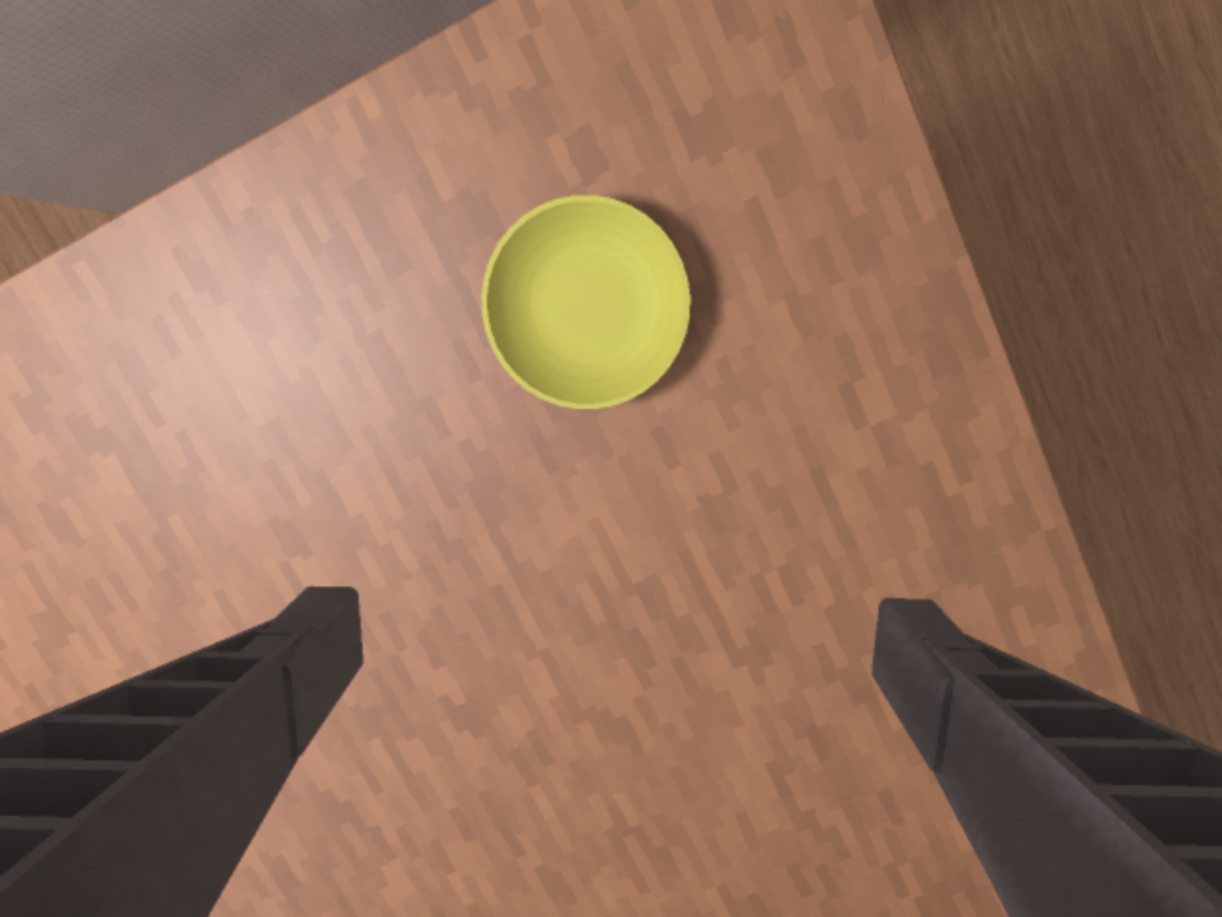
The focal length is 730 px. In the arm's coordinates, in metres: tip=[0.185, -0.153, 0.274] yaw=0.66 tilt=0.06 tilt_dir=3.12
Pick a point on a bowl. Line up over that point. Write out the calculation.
Bowl: pixel (585, 302)
Where the gripper would land: (644, 405)
Gap right in the image ~ -0.035 m
Gap up in the image ~ 0.060 m
Image right, in the arm's axes = (cos(yaw), sin(yaw)) = (cos(0.66), sin(0.66)) = (0.790, 0.613)
Image up, in the arm's axes = (-sin(yaw), cos(yaw)) = (-0.613, 0.790)
Move = gap right * image right + gap up * image up = -0.035 * (0.790, 0.613) + 0.060 * (-0.613, 0.790) = (-0.064, 0.026) m
Target = tip + move = (0.185, -0.153) + (-0.064, 0.026) = (0.121, -0.127) m
Length of the move = sqrt((-0.064)**2 + 0.026**2) = 0.069 m
Lined up before the move (within 0.02 m)? 0.069 >= 0.02, so no
